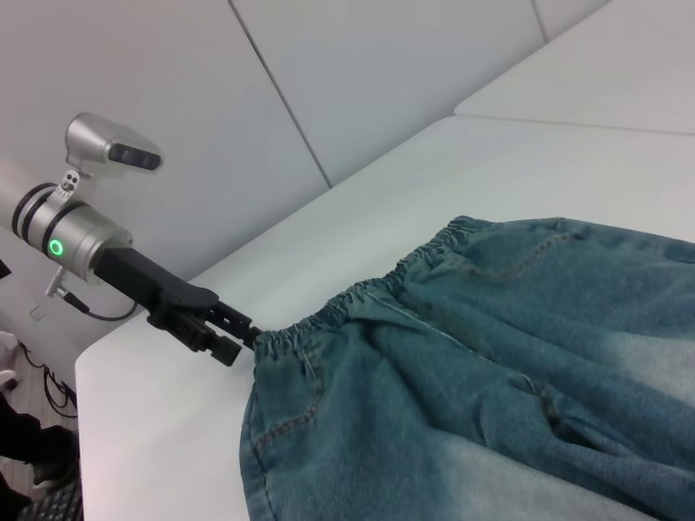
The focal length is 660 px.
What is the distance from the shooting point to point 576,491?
0.323 metres

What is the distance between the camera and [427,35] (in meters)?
0.861

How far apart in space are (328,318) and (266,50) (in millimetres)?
378

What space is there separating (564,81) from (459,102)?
152mm

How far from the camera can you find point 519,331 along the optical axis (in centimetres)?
44.2

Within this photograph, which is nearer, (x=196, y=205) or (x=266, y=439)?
(x=266, y=439)

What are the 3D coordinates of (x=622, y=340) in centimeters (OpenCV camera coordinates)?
(16.3, 4.8, 40.4)

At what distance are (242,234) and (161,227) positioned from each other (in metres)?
0.105

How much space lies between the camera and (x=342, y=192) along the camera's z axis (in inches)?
34.18

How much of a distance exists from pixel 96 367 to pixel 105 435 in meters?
0.163

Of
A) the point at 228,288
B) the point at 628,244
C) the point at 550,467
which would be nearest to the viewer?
the point at 550,467

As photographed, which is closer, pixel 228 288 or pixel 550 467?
pixel 550 467

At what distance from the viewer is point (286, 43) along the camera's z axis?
2.612ft

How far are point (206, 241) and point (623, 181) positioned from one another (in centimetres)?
51.9

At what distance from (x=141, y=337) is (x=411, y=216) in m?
0.345

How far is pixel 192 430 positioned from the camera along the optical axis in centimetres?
55.3

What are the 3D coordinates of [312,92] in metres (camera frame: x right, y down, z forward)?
(-0.053, -0.214, 0.833)

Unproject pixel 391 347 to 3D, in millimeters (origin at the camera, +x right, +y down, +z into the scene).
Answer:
(28, 66, 503)

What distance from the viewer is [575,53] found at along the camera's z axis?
2.899 feet

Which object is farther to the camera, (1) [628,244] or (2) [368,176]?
(2) [368,176]

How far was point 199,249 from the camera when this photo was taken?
86.2cm

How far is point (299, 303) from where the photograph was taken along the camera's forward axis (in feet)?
2.157

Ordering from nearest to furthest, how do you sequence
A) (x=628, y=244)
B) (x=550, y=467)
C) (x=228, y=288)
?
(x=550, y=467) → (x=628, y=244) → (x=228, y=288)
